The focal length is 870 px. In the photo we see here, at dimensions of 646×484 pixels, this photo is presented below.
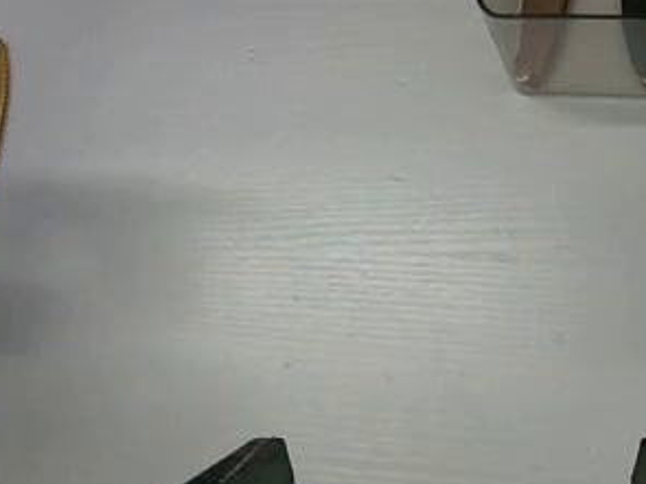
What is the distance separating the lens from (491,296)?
30.7 centimetres

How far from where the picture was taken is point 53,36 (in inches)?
16.02

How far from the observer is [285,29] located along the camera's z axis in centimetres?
36.5

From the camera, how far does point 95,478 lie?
13.66 inches

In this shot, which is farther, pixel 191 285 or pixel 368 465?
pixel 191 285

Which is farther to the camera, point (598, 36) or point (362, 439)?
point (362, 439)

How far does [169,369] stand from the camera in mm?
347

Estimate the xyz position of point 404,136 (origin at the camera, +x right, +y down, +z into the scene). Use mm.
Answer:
(31, -40, 335)

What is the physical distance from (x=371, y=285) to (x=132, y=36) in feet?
0.512

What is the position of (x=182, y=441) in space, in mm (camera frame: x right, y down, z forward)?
(-53, 77, 337)

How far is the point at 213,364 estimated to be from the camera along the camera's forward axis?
0.340 meters

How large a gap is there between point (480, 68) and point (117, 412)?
0.639 ft

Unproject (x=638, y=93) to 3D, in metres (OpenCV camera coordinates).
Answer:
(0.112, -0.053, 0.301)

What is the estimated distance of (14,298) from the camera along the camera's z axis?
38.1 cm

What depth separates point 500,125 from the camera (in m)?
0.322

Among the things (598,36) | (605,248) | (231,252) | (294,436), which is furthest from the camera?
(231,252)

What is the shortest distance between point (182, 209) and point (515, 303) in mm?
141

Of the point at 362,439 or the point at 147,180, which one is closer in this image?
the point at 362,439

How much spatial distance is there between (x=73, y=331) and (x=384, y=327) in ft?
0.433

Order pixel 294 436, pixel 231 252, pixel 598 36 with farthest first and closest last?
pixel 231 252
pixel 294 436
pixel 598 36

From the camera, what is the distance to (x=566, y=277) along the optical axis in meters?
0.299

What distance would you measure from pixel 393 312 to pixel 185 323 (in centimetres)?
8.5
